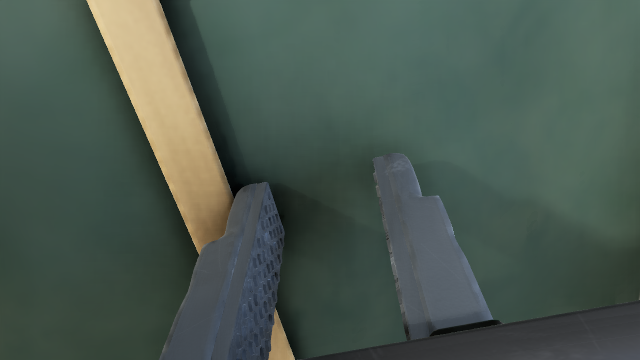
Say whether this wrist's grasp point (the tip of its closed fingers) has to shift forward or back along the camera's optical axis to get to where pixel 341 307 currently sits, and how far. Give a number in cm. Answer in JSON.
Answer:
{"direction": "forward", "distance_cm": 2.9}

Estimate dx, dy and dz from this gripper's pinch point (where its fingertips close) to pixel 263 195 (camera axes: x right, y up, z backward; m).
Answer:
(-0.019, 0.001, 0.011)

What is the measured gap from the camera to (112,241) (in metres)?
0.146

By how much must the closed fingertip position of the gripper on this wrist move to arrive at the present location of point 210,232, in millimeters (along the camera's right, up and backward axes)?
(-35, -11, 6)

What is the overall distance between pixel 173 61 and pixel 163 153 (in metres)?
0.025

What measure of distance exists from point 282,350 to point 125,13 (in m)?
0.119

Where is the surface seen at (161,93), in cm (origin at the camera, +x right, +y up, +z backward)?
(-4.2, 2.3, -12.8)

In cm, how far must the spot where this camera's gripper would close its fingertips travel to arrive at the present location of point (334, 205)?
1.2

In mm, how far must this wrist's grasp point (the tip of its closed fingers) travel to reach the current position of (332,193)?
10

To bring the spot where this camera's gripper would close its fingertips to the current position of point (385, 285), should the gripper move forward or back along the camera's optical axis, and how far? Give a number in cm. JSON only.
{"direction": "forward", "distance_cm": 3.1}

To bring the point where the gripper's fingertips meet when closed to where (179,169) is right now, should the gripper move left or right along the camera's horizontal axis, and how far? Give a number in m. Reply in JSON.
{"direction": "left", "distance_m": 0.042}

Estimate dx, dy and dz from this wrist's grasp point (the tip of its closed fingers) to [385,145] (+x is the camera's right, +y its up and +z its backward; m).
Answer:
(0.020, 0.017, -0.009)

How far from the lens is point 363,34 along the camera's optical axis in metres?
0.145

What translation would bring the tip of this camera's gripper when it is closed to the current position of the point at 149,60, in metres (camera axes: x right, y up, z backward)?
(-0.046, 0.036, 0.029)

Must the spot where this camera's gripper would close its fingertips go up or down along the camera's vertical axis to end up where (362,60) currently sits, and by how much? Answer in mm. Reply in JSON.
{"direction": "up", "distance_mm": 42}

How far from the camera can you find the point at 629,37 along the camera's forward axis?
0.174m

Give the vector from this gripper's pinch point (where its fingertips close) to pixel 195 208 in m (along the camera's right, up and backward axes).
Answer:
(-0.039, -0.003, 0.010)

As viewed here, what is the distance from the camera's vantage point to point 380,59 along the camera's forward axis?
14.9 cm

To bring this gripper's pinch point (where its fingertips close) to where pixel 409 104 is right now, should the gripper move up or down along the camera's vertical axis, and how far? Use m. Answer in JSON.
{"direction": "up", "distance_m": 0.030}
